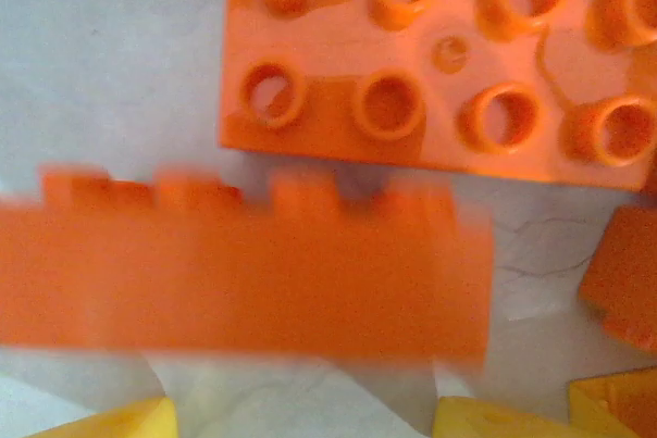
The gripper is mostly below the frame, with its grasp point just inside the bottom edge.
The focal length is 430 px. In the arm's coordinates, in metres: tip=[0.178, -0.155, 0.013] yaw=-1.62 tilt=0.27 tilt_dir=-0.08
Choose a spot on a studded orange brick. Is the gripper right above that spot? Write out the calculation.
Studded orange brick: pixel (439, 84)
Going straight down, the gripper lands at: (306, 419)
Error right in the picture ≈ 0.020 m
Error up in the picture ≈ 0.065 m
Picture right, in the arm's axes = (cos(yaw), sin(yaw)) = (cos(-1.62), sin(-1.62)) = (-0.049, -0.999)
Picture up, in the arm's axes = (-sin(yaw), cos(yaw)) = (0.999, -0.049)
Move = error right · picture right + error up · picture up = 0.020 · (-0.049, -0.999) + 0.065 · (0.999, -0.049) = (0.064, -0.023) m
Goal = tip + move = (0.178, -0.155) + (0.064, -0.023) = (0.242, -0.178) m
Length of the move = √(0.064² + (-0.023)²) = 0.068 m
Lined up (within 0.02 m)? 0.068 ≥ 0.02, so no
